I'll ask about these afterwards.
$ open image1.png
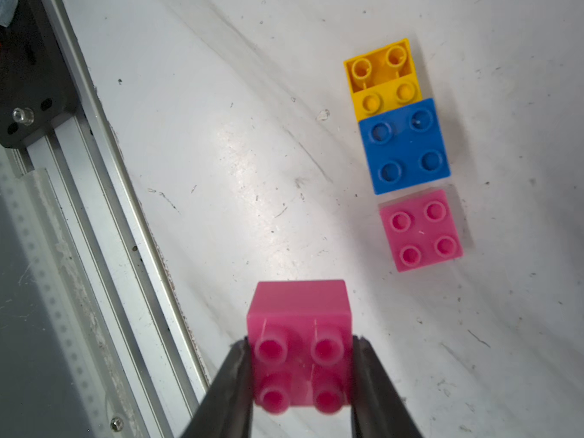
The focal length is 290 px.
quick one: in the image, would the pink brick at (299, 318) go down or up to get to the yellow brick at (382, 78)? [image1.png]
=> Up
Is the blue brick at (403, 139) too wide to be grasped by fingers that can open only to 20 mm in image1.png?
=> Yes
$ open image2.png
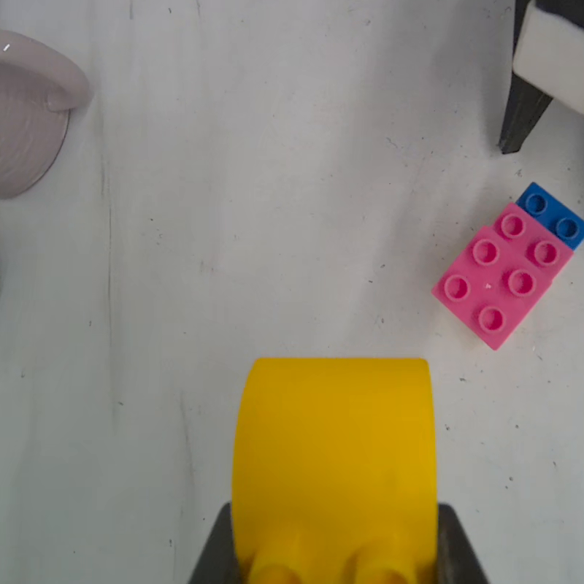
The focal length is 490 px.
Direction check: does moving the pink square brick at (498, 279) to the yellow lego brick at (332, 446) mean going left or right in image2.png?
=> Left
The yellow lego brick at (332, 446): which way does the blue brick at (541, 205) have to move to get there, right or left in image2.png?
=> Left
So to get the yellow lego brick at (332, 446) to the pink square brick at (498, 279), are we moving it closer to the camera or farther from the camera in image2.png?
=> Farther
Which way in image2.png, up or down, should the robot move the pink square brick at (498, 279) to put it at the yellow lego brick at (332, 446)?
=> Down
